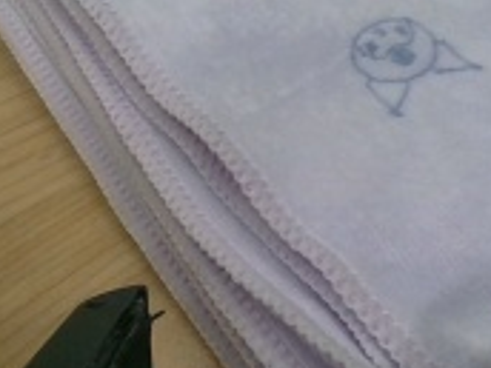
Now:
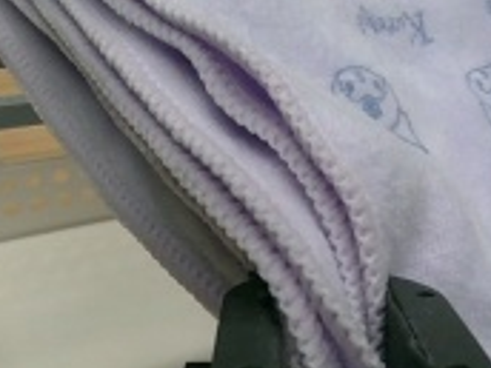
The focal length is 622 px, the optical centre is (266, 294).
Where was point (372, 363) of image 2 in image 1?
moved
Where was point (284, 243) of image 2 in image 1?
moved
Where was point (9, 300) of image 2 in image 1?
out of view
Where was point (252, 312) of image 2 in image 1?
on the gripper
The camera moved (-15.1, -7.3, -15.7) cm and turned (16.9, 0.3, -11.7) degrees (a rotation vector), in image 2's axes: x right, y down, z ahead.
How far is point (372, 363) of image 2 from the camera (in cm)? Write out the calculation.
Match in image 1: it moved, so can't triangulate
Depth ≈ 8.9 cm
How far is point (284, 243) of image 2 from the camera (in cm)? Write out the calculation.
Match in image 1: it moved, so can't triangulate
Depth ≈ 9.2 cm
